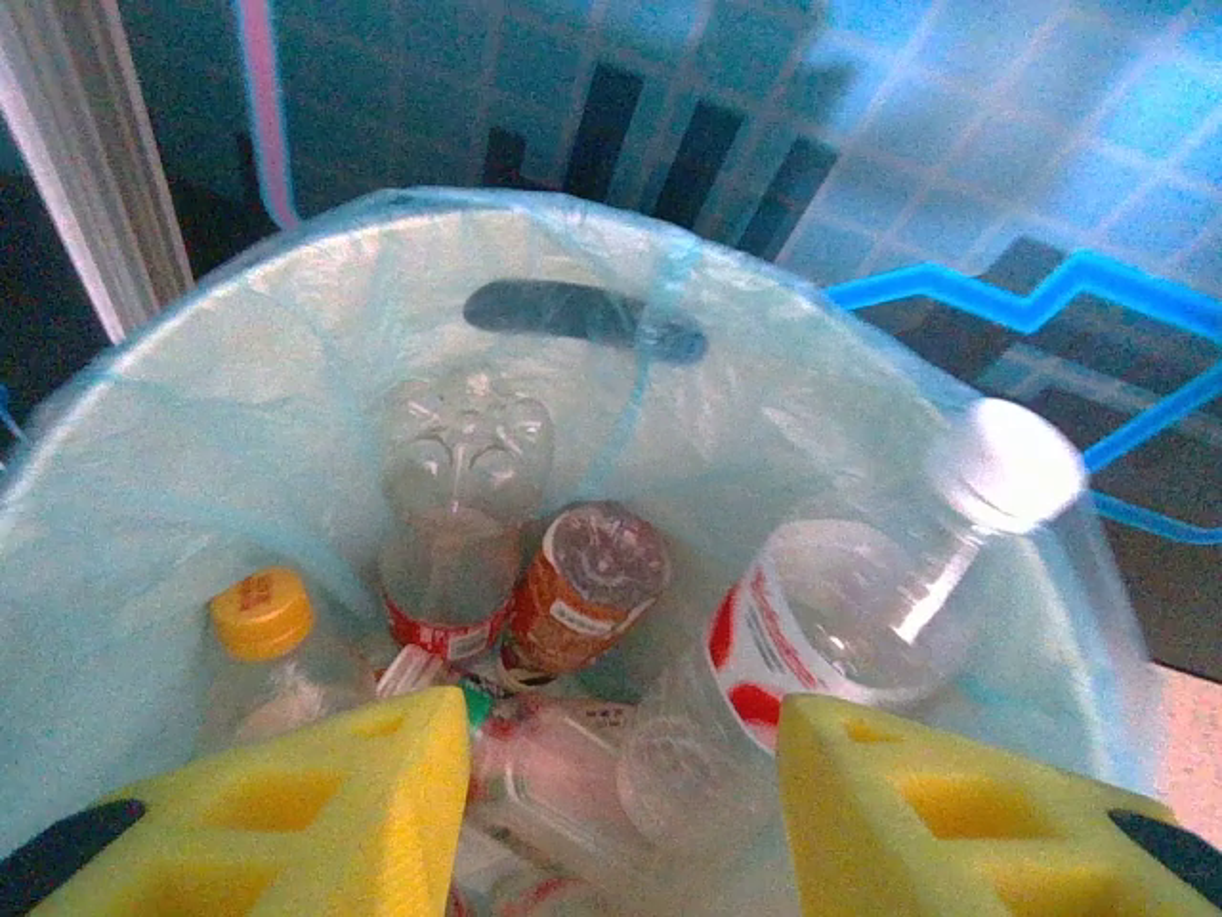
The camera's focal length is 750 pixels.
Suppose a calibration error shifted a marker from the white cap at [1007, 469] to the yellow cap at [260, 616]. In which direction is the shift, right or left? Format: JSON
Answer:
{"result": "left"}
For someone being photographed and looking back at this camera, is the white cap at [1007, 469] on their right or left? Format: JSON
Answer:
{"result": "left"}
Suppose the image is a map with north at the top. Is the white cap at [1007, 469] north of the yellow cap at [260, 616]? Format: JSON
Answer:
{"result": "yes"}
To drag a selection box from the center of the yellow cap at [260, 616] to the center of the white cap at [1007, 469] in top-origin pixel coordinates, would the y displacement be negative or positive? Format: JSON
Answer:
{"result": "negative"}
